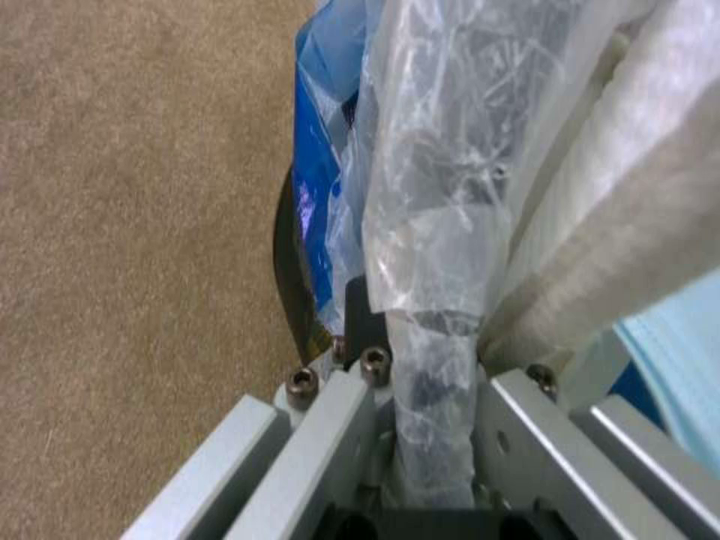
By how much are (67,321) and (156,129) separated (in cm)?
16.0

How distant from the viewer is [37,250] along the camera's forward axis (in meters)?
0.304

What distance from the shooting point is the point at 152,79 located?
1.250 feet

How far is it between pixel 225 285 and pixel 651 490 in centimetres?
33.9

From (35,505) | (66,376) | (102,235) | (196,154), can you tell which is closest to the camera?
(35,505)

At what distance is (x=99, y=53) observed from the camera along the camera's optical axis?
370 mm

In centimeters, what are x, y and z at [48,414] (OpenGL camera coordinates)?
(-23.8, -8.1, -27.8)

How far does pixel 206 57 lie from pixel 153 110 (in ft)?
0.263

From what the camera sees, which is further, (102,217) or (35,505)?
(102,217)

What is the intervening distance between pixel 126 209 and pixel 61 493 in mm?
181

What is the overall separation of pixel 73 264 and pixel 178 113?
149 millimetres

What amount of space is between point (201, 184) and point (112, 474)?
208 mm

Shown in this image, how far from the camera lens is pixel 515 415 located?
0.081 meters

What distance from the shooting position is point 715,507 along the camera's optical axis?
0.061 m

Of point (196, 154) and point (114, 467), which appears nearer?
point (114, 467)

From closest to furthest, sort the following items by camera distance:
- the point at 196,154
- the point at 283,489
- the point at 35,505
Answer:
1. the point at 283,489
2. the point at 35,505
3. the point at 196,154

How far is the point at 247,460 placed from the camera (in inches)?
2.84

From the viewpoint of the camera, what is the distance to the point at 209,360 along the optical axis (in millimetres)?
329

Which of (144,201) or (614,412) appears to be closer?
(614,412)

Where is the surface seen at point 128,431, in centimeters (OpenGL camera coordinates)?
(-18.6, -9.6, -29.4)

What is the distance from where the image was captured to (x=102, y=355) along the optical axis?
0.986 ft

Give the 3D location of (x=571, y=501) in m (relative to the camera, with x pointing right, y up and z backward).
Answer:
(0.039, -0.031, -0.066)

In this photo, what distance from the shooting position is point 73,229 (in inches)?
12.50
